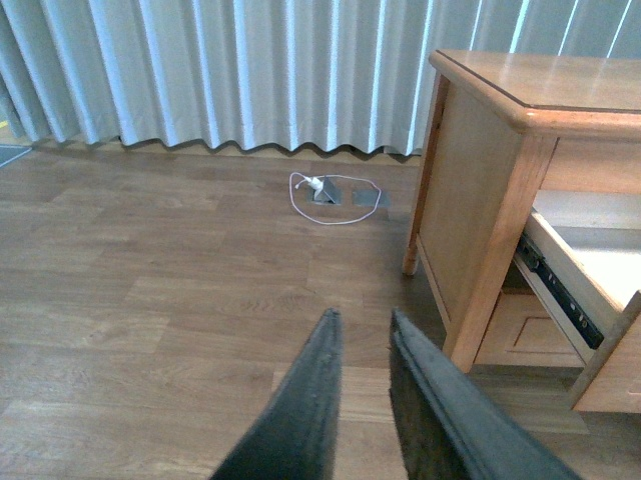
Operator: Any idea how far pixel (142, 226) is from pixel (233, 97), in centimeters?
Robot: 64.2cm.
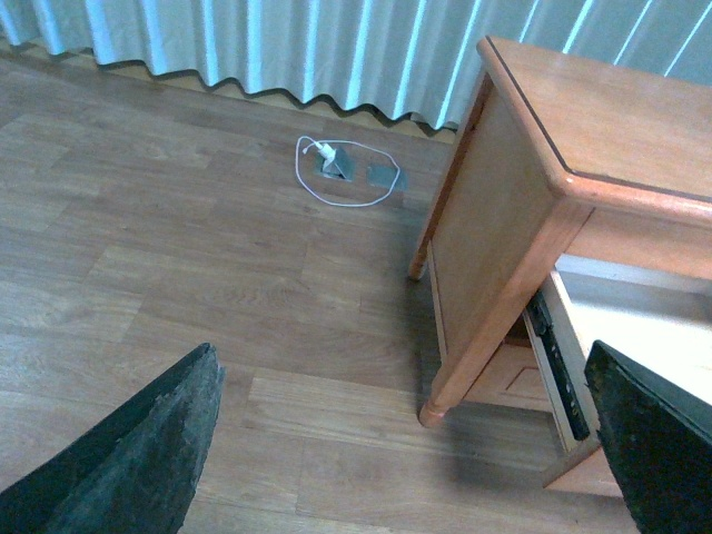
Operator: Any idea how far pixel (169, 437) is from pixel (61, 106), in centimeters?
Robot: 150.6cm.
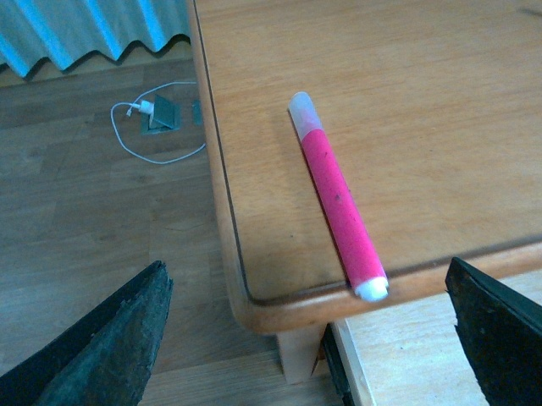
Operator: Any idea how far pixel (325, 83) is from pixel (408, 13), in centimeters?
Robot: 13.3cm.
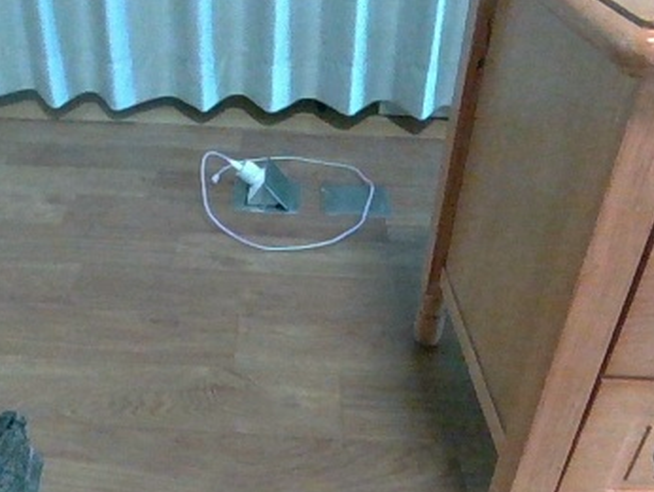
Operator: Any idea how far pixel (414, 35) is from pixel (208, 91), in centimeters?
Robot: 43.4cm.
